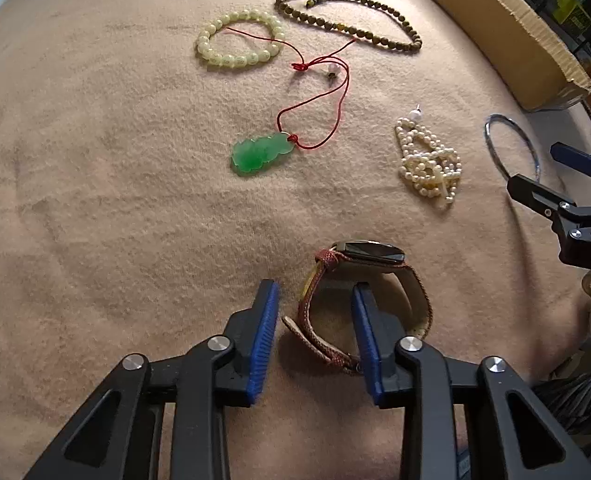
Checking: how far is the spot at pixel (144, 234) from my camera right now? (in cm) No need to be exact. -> 12 cm.
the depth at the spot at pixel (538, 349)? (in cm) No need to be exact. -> 14 cm.
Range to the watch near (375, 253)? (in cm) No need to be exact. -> 11 cm.
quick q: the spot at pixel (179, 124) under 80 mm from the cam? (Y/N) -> N.
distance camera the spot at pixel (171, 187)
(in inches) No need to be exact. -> 5 in.
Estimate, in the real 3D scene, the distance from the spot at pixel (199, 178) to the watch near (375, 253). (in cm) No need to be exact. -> 9 cm.
